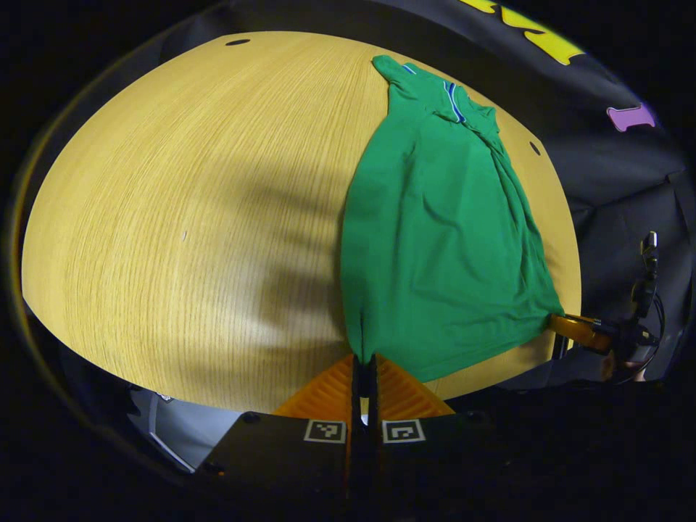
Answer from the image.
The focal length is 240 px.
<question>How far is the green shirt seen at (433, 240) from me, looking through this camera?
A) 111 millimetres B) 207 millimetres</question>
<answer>B</answer>
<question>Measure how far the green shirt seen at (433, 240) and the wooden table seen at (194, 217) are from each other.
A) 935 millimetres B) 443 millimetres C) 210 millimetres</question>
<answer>C</answer>
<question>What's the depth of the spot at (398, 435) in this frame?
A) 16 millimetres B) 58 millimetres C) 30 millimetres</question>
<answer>B</answer>
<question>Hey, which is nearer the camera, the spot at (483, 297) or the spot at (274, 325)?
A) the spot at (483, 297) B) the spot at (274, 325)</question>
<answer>B</answer>
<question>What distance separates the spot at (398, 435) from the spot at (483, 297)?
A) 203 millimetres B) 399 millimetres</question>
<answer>A</answer>
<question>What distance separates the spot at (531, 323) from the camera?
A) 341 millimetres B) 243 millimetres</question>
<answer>B</answer>
